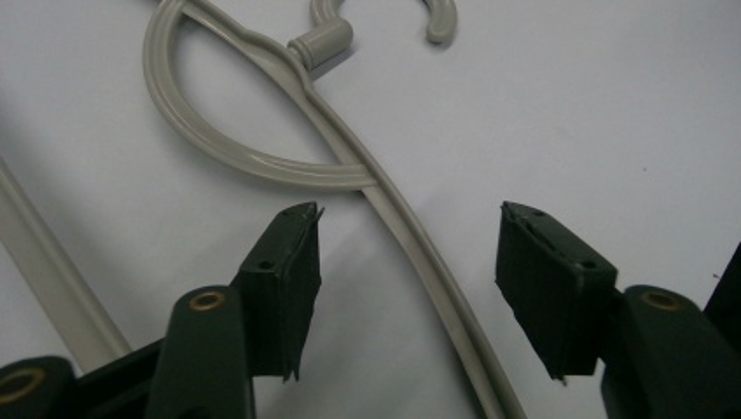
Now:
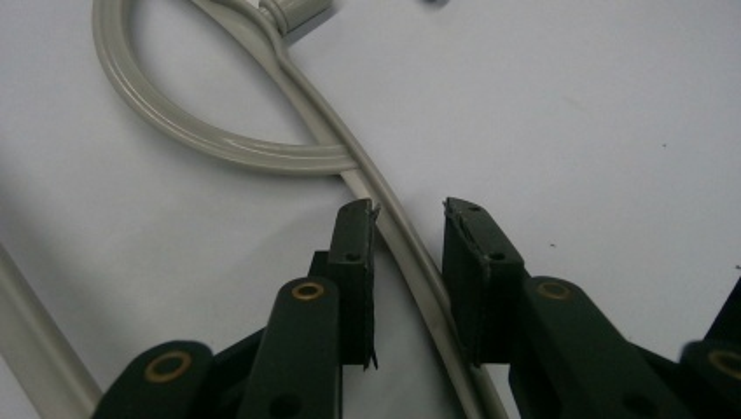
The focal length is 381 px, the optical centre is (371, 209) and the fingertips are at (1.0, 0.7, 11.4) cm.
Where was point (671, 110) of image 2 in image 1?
[651, 139]
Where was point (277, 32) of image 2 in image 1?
[303, 68]
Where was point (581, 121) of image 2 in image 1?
[571, 147]
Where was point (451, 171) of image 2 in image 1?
[458, 190]
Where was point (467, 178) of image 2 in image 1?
[473, 196]
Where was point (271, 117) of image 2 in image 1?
[295, 140]
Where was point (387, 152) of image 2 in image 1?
[401, 172]
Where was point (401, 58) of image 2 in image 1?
[411, 91]
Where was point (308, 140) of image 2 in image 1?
[330, 160]
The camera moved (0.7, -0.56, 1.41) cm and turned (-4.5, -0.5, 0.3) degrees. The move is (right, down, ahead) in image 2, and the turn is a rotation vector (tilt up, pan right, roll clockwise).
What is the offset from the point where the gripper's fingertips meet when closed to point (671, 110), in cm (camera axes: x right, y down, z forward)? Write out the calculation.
In image 1: (651, 139)
Lens distortion: small
Without the rotation = (651, 139) rotated by (4.5, 0.5, -0.3) degrees = (661, 105)
Shift in x = 661 - 671 = -10 px
Pixels from centre = 661 - 371 = 290 px
Depth = (focal length · move right - pixels from centre · move ahead) / shift = (381 · 0.7 - 290 · 1.41) / (-10) = (266.7 - 408.9) / (-10) = -142.2 / (-10) = 14.2 cm
Right of the camera ≈ 11.4 cm
Down from the camera ≈ -3.7 cm
Offset = (right, down, depth) - fingertips = (11.4, -3.7, 14.2) - (1.0, 0.7, 11.4) = (10.4, -4.4, 2.8) cm
Is that point where the fingertips would close? no
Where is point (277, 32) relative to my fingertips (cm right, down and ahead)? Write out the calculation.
In image 1: (303, 68)
Lens distortion: small, but the parallax is too slight for a reliable depth
Depth by eye ≈ 12.4 cm
Right of the camera = (x - centre x) · depth / focal length = (277 - 371) · 12.4 / 381 = -3.1 cm
Down from the camera = (y - centre y) · depth / focal length = (32 - 209) · 12.4 / 381 = -5.8 cm
Offset = (right, down, depth) - fingertips = (-3.1, -5.8, 12.4) - (1.0, 0.7, 11.4) = (-4.1, -6.5, 1.0) cm
Is that point where the fingertips would close? no
